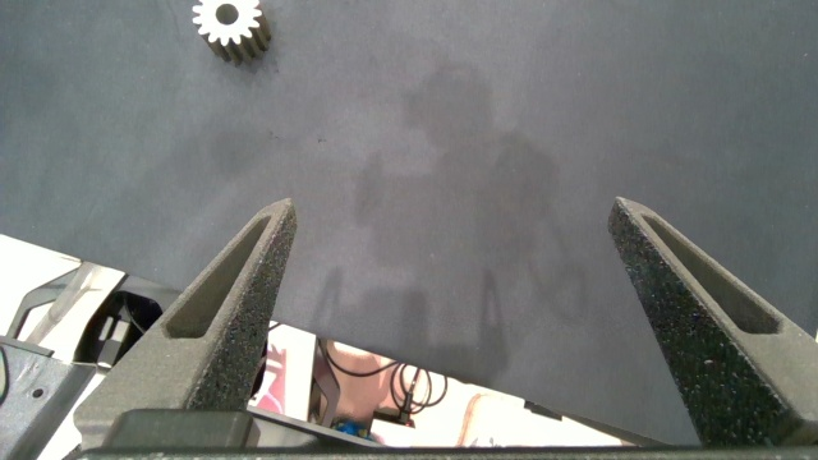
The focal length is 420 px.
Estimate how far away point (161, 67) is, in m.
0.278
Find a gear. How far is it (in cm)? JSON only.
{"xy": [231, 21], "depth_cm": 26.9}
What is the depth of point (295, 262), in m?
0.272
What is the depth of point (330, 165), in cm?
28.0
